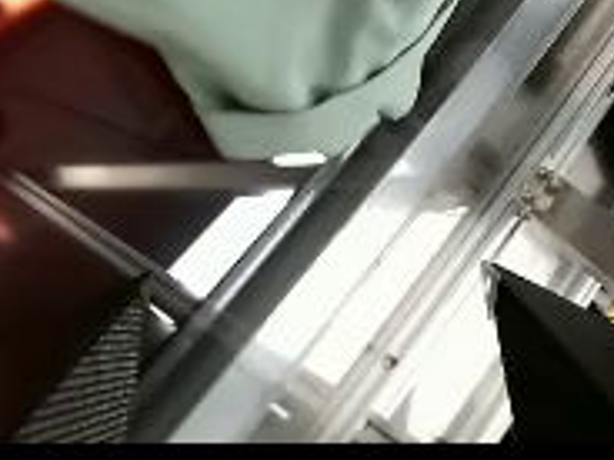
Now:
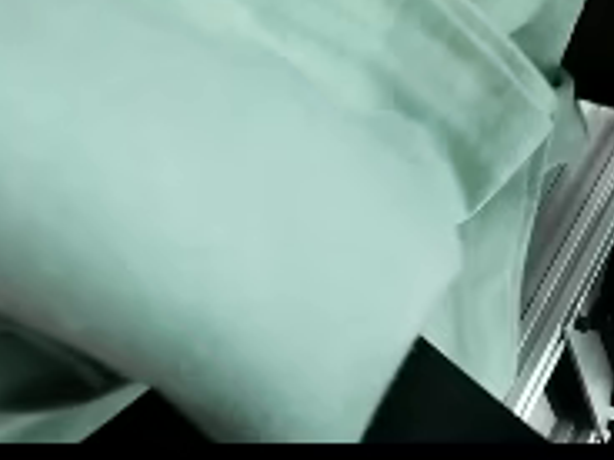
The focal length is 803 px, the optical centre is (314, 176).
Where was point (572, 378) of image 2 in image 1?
out of view
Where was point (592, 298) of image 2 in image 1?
out of view
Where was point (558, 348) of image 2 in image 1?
[612, 91]
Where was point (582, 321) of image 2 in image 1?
out of view
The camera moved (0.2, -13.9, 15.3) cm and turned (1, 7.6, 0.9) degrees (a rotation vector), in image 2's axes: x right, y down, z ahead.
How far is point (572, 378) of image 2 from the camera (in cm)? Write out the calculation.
Same point in image 1: out of view, so can't triangulate
Estimated depth ≈ 44.9 cm
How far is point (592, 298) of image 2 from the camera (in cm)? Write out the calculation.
Same point in image 1: out of view, so can't triangulate
Estimated depth ≈ 42.4 cm
